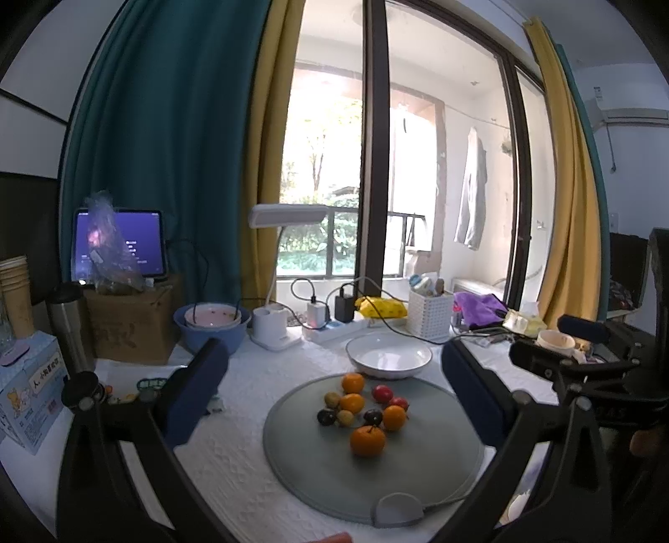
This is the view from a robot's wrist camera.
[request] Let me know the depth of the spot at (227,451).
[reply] Looks like 24.0 cm.
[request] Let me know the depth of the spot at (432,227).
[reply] Looks like 231.3 cm.
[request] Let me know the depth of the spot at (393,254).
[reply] Looks like 245.4 cm.
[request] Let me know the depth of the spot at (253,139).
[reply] Looks like 47.2 cm.
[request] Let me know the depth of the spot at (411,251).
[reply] Looks like 241.6 cm.
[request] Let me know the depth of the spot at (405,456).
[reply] Looks like 25.2 cm.
